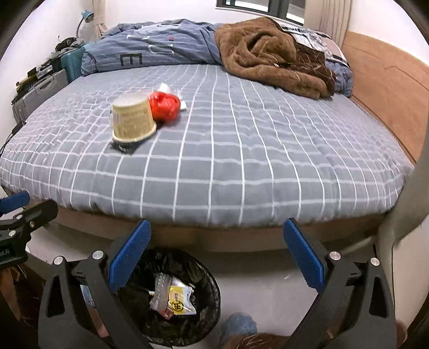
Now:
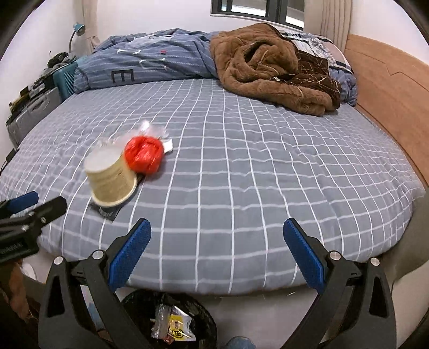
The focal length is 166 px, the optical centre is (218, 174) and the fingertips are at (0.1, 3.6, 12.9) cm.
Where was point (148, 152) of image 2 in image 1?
[168, 102]
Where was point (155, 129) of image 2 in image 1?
[172, 91]
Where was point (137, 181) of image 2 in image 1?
[156, 126]
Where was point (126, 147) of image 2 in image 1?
[150, 97]
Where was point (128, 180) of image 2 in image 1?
[150, 121]
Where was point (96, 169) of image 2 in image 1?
[123, 105]
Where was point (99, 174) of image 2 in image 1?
[125, 109]
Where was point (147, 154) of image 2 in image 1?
[167, 103]
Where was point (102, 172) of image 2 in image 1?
[128, 107]
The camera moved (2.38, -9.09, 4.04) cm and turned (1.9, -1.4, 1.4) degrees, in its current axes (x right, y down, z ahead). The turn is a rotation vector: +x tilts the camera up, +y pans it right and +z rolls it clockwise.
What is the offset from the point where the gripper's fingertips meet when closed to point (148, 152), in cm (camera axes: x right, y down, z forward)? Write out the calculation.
In image 1: (168, 102)
Lens distortion: too large to triangulate
Depth ≈ 25.1 cm
Right of the camera ≈ -11.5 cm
Down from the camera ≈ -3.7 cm
From the fingertips = (right, down, depth) - fingertips = (-11.5, -3.7, 25.1) - (0.1, 3.6, 12.9) = (-11.6, -7.3, 12.2) cm
Between the fingers? no
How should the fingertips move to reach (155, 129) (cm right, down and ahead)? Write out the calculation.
In image 1: (172, 91)
Lens distortion: too large to triangulate
Depth ≈ 31.4 cm
Right of the camera ≈ -13.0 cm
Down from the camera ≈ -9.3 cm
From the fingertips = (right, down, depth) - fingertips = (-13.0, -9.3, 31.4) - (0.1, 3.6, 12.9) = (-13.1, -12.9, 18.5) cm
Between the fingers? no
